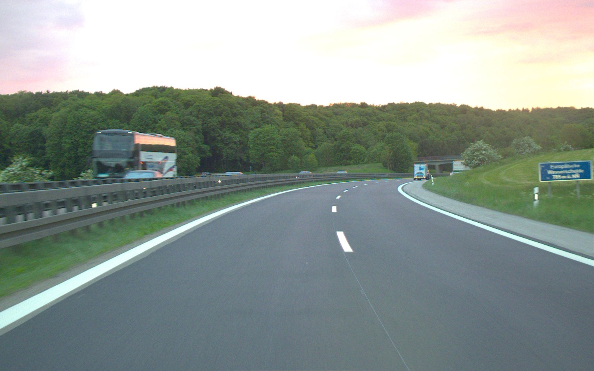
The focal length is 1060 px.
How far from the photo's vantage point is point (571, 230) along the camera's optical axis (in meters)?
26.1

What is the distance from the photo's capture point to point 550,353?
8762 millimetres

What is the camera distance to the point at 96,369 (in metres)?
7.89

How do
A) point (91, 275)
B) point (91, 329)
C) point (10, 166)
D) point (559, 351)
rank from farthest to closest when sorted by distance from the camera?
point (10, 166) → point (91, 275) → point (91, 329) → point (559, 351)

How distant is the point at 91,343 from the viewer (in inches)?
360

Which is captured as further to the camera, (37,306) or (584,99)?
(584,99)

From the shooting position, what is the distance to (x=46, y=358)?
8.29 meters

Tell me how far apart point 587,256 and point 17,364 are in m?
12.7

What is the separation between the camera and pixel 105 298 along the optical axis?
1208 cm

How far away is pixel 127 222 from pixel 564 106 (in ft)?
70.5

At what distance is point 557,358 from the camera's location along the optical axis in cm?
859

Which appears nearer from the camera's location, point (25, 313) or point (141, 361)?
point (141, 361)

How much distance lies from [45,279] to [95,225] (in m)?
7.74

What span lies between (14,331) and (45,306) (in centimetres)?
167

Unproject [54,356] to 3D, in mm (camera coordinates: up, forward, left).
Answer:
(-1405, 8557, 1942)

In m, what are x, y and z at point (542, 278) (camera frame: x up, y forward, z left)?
(-1.34, 14.84, -3.47)

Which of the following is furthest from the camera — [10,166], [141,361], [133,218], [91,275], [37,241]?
[10,166]

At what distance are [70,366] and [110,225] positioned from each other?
15.0 meters

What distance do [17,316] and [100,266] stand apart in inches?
205

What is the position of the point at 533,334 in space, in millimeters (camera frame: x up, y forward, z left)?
(-1391, 9689, -2178)

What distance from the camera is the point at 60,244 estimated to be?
17.6 metres

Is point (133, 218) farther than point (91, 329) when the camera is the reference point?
Yes

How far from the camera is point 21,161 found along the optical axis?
7689 centimetres
